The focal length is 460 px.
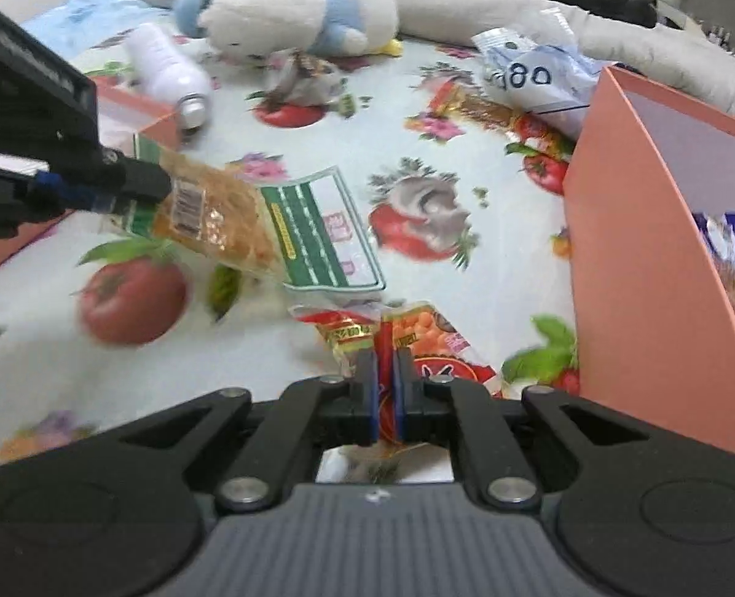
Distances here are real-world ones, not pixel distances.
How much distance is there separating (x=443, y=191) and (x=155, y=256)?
21.6cm

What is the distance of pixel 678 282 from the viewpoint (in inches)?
5.79

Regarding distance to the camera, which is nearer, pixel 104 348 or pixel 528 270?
pixel 104 348

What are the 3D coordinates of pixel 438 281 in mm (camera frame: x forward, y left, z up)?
(276, -43, 10)

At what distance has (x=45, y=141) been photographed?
0.12 m

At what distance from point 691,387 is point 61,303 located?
0.31 metres

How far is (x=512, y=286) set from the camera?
0.924 feet

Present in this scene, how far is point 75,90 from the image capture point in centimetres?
11.2

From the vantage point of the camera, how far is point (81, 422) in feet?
0.60

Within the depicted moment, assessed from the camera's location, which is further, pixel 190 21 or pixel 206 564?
pixel 190 21

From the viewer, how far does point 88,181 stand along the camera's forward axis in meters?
0.14

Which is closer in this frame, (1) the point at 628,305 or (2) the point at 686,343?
(2) the point at 686,343

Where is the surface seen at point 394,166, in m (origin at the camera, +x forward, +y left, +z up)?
(0.358, -0.021, 0.106)

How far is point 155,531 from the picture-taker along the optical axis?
48 millimetres

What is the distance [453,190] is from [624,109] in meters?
0.15

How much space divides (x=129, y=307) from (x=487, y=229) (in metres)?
0.24

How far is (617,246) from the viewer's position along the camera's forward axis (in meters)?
0.22
